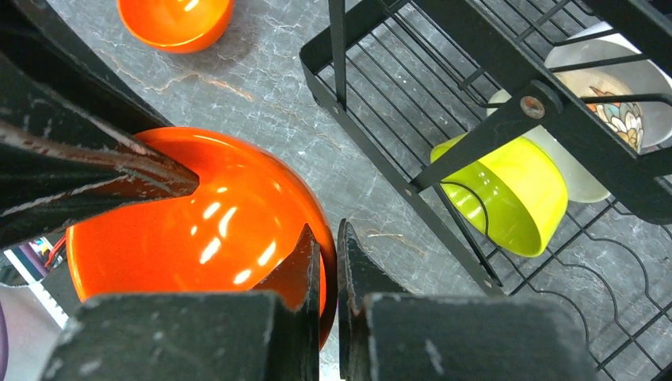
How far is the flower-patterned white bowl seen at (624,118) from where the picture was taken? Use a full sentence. Looking through the camera, the flower-patterned white bowl seen at (624,118) is about 8.8 inches away.
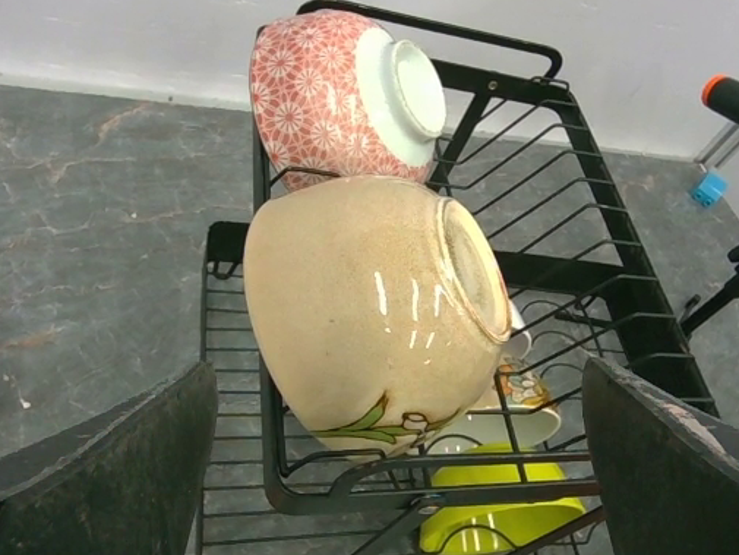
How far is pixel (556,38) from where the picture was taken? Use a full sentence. Looking through the camera, pixel (556,38) is about 28.6 inches away.
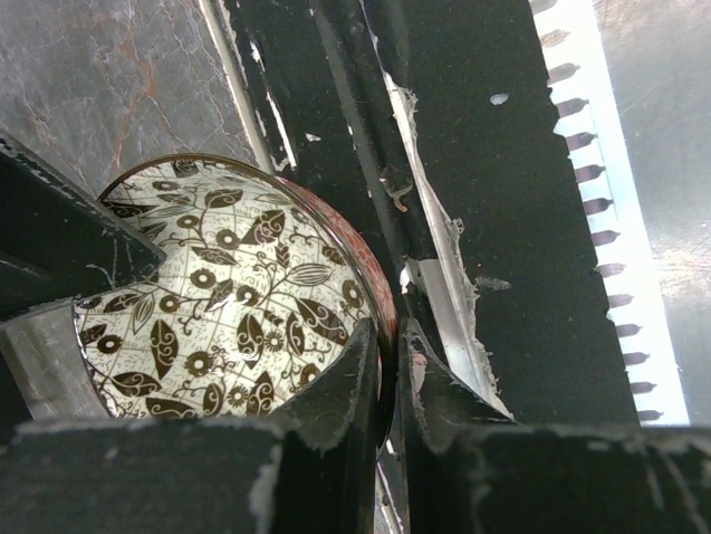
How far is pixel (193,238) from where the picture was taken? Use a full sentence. Looking through the camera, pixel (193,238) is about 7.1 inches away.
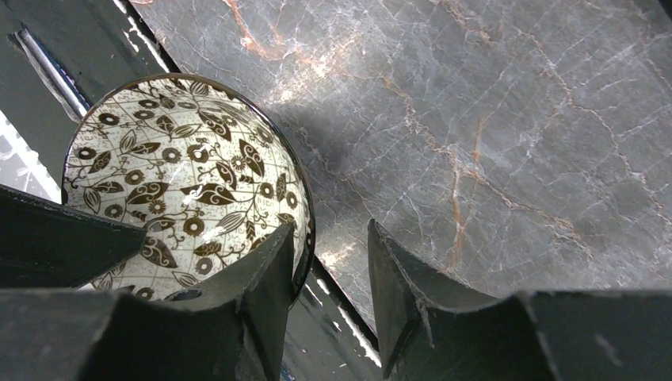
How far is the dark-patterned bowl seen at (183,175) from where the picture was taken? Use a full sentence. Looking through the camera, the dark-patterned bowl seen at (183,175) is about 6.8 inches away.
